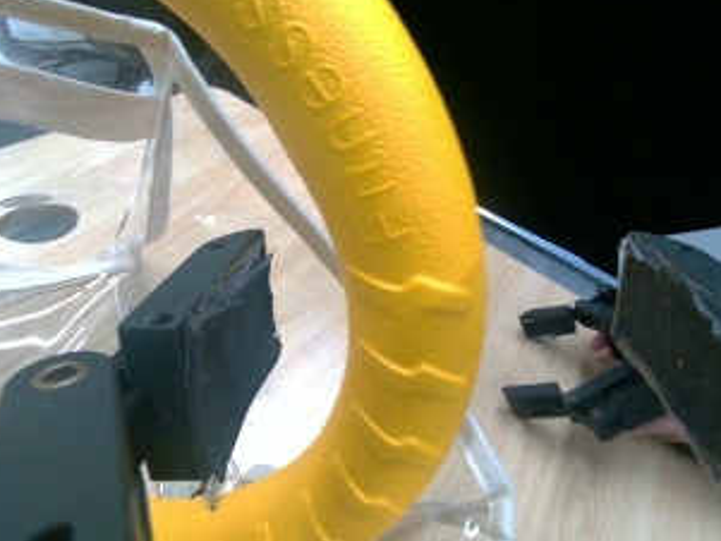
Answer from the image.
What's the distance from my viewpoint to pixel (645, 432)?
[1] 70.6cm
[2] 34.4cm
[2] 34.4cm
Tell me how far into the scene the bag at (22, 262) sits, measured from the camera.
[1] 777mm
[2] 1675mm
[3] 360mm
[3] 360mm
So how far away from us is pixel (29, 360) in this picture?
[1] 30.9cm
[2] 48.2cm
[1] 30.9cm
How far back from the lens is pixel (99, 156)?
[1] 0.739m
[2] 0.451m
[2] 0.451m
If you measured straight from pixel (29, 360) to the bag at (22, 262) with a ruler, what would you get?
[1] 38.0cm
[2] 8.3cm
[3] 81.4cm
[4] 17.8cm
[2] 8.3cm
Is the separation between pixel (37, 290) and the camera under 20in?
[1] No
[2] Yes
[2] Yes
